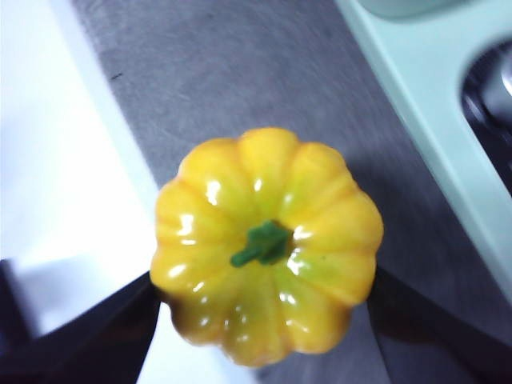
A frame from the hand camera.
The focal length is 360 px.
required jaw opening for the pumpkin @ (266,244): 3in
